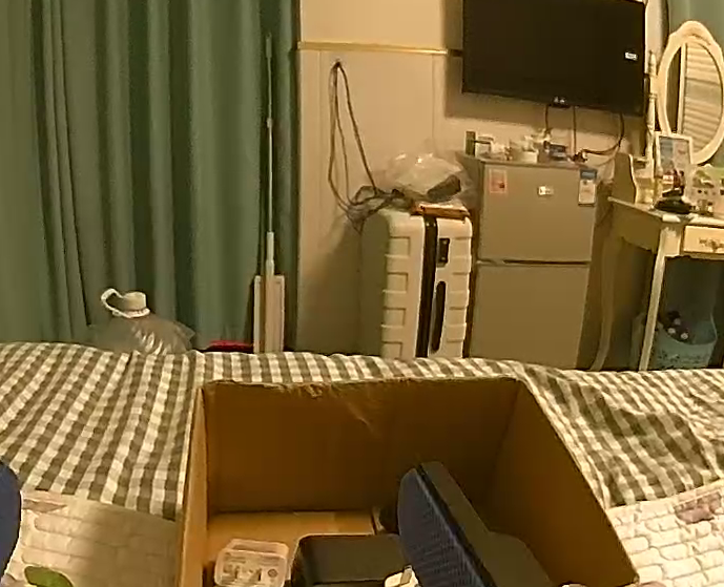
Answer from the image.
depth to the open cardboard box located at (566, 477) ... 36cm
spatial distance point (219, 87) to point (124, 60) ... 35cm
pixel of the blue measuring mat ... no blue measuring mat in this image
black case pixel ... (340, 566)
